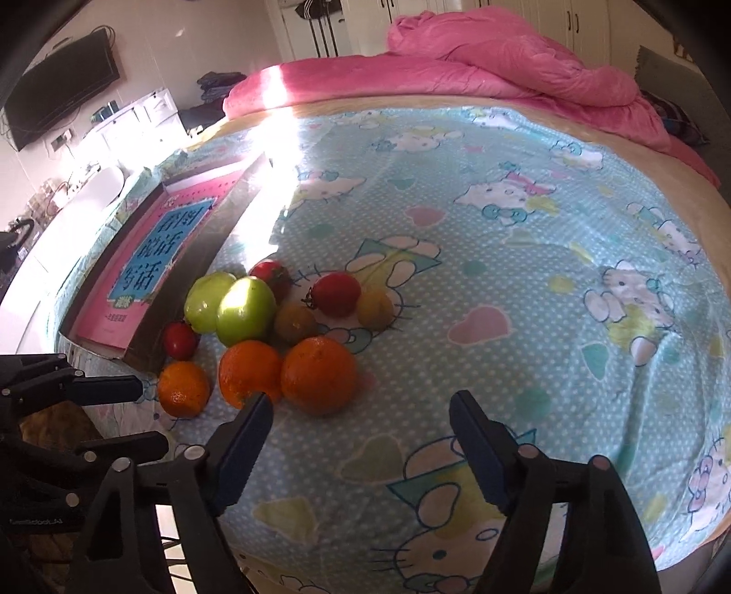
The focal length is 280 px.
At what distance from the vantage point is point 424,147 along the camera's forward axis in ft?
1.017

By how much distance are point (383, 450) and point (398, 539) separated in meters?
0.047

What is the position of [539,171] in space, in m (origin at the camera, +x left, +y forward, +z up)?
(-0.212, 0.251, 0.177)

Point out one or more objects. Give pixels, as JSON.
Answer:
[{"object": "pink quilt", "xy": [503, 60]}]

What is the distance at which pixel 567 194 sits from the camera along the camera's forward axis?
0.222m

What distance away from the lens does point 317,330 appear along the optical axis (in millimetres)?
180

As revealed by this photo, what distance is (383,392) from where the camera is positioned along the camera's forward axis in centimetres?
14.6

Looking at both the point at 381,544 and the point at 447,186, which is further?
the point at 447,186

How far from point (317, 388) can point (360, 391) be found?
2.8 cm

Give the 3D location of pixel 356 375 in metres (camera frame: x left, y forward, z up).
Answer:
(0.003, 0.142, -0.029)

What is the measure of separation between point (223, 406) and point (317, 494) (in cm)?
8.4

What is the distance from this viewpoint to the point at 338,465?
126mm

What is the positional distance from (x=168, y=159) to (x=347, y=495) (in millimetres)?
745

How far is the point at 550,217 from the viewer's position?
204 mm

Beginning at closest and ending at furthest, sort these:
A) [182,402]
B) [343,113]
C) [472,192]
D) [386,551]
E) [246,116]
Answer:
[386,551] < [182,402] < [472,192] < [343,113] < [246,116]

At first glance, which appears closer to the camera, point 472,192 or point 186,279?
point 186,279

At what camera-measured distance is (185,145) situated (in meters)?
0.625

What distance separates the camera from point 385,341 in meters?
0.167
